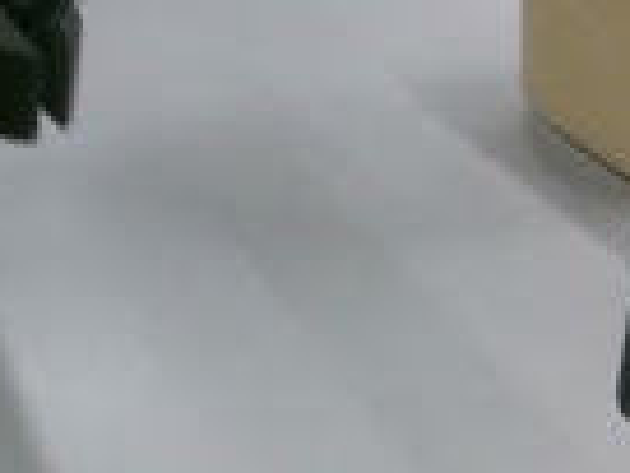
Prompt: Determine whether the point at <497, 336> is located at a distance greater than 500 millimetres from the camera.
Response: no

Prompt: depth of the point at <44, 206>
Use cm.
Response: about 37.1 centimetres

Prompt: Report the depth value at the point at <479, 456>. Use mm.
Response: about 271 millimetres

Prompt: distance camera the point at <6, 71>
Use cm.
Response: about 18.8 centimetres

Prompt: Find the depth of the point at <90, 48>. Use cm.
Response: about 47.0 centimetres

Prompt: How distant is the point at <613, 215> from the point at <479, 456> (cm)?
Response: about 10.9 centimetres

